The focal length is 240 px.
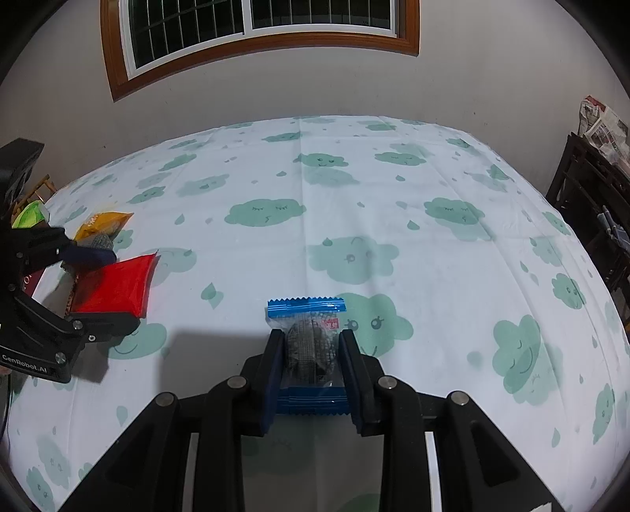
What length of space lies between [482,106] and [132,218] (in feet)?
5.151

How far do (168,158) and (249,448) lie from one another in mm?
448

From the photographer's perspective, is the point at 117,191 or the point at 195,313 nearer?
the point at 195,313

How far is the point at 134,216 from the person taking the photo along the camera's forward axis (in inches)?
9.09

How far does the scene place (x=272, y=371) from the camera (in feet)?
0.278

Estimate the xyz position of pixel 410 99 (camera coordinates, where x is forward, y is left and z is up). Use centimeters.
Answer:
(88.3, -48.7, 84.6)

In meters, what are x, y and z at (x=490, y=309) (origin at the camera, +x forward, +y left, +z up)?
(0.135, -0.126, -0.026)

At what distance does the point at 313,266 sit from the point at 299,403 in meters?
0.093

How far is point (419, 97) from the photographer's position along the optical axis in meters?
0.870

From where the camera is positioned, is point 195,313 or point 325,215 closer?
point 195,313

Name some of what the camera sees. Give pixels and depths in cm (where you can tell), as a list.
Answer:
- red packet (114, 286): 14.6 cm
- green packet (30, 214)

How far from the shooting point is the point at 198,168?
0.960 ft

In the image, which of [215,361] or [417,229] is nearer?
[215,361]

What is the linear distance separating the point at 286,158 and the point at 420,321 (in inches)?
9.84

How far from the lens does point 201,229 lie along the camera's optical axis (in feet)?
0.655

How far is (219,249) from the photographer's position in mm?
182

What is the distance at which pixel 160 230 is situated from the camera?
0.674 ft

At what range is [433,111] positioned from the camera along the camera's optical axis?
915 millimetres
